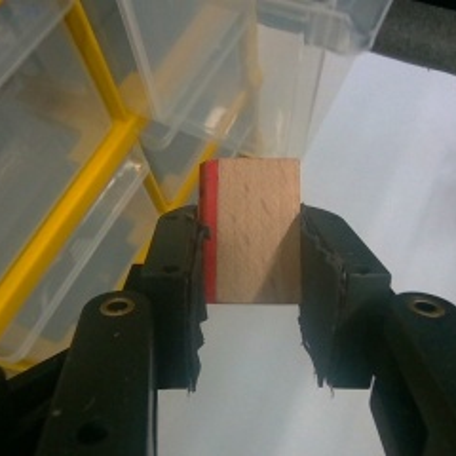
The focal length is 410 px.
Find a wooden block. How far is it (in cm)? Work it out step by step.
Location: (249, 185)
Edge pixels: (249, 158), (249, 303)
Apparent size = 303 - 158 = 145 px
True size ≈ 3.2 cm
Depth = focal length · true size / apparent size = 410 · 3.2 / 145 = 9.0 cm
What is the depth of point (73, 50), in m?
0.154
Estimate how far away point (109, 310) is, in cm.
7.2
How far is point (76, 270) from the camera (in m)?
0.198
